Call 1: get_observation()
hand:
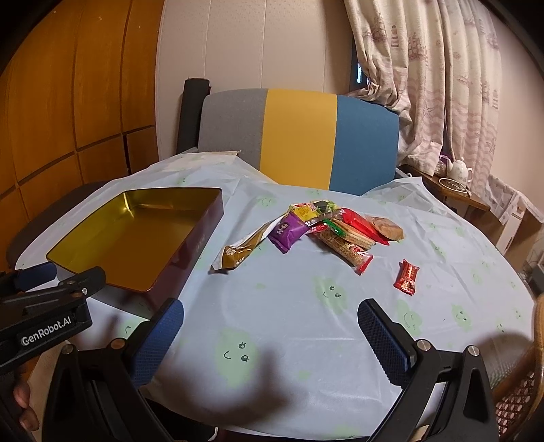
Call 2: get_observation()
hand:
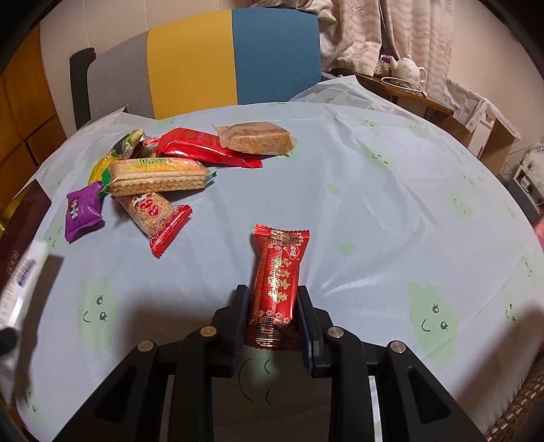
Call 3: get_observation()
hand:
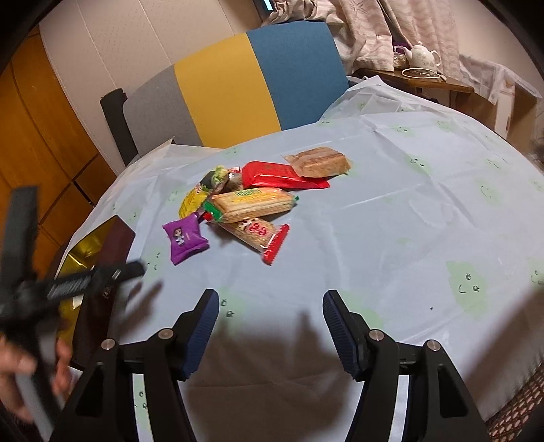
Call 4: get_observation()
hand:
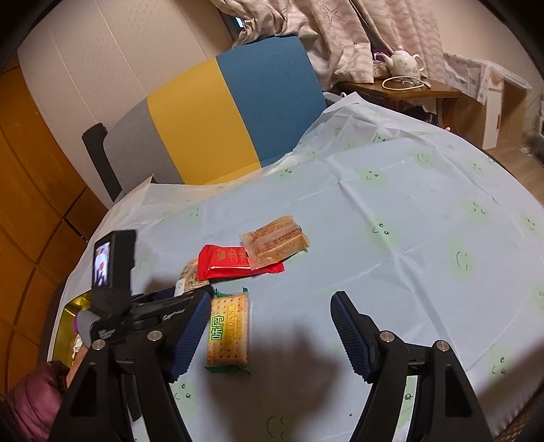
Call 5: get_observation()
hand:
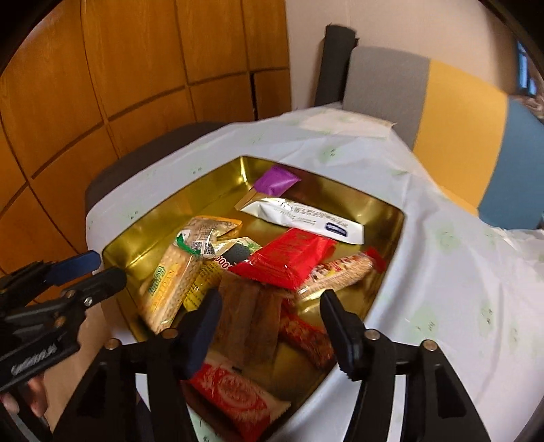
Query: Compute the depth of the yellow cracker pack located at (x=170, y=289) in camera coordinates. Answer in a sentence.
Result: The depth of the yellow cracker pack located at (x=170, y=289) is 177 mm.
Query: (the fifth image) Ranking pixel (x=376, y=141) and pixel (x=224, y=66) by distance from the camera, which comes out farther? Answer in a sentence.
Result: Of the pair pixel (x=376, y=141) and pixel (x=224, y=66), the one farther out is pixel (x=224, y=66).
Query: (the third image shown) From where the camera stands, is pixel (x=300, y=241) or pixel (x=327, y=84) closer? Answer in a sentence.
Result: From the camera's viewpoint, the closer of pixel (x=300, y=241) and pixel (x=327, y=84) is pixel (x=300, y=241).
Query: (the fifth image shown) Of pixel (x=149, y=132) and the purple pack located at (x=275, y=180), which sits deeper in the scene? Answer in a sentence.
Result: Between the purple pack located at (x=275, y=180) and pixel (x=149, y=132), the one that lies farther from the camera is pixel (x=149, y=132).
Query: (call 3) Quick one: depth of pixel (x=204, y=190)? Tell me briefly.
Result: The image puts pixel (x=204, y=190) at a depth of 271 mm.
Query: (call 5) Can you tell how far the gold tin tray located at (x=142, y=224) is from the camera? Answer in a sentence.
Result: Looking through the camera, the gold tin tray located at (x=142, y=224) is about 251 mm away.
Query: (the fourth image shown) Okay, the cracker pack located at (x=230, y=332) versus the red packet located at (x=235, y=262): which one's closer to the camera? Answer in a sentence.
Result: Of the cracker pack located at (x=230, y=332) and the red packet located at (x=235, y=262), nearest the camera position is the cracker pack.
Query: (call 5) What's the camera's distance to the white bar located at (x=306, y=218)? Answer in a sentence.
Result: Looking through the camera, the white bar located at (x=306, y=218) is about 264 mm away.
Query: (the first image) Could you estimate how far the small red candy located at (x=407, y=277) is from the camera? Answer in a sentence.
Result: The depth of the small red candy located at (x=407, y=277) is 280 mm.
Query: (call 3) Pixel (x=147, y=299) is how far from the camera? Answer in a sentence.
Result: Seen from the camera, pixel (x=147, y=299) lies at a depth of 227 mm.
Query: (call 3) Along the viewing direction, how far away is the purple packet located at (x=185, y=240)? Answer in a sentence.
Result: Measured from the camera, the purple packet located at (x=185, y=240) is 243 mm away.
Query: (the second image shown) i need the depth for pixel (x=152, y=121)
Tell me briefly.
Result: The distance between the lens and pixel (x=152, y=121) is 621 mm.
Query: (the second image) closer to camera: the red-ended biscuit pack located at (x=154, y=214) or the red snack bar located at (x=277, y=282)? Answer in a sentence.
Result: The nearer to the camera, of the red-ended biscuit pack located at (x=154, y=214) and the red snack bar located at (x=277, y=282), is the red snack bar.
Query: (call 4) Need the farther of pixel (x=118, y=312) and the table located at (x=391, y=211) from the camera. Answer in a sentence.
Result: Between pixel (x=118, y=312) and the table located at (x=391, y=211), the one lying at greater depth is the table located at (x=391, y=211).
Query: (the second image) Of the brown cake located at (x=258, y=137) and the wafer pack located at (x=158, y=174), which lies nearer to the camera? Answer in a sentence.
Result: Of the brown cake located at (x=258, y=137) and the wafer pack located at (x=158, y=174), the shallower in depth is the wafer pack.
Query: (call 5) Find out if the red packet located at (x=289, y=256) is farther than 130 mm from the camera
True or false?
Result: True.
